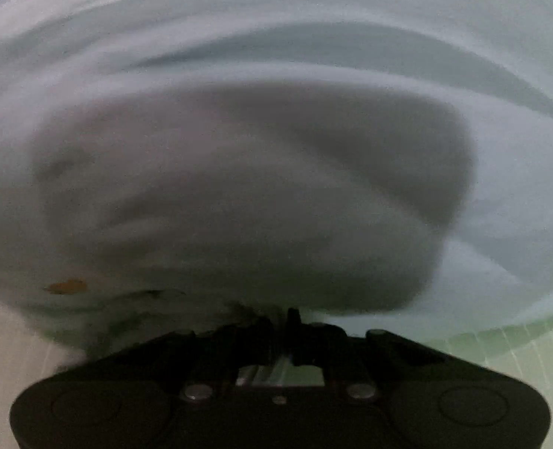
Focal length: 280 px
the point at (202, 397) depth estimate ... 0.05 m
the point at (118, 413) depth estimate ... 0.04 m
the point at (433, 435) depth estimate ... 0.03 m
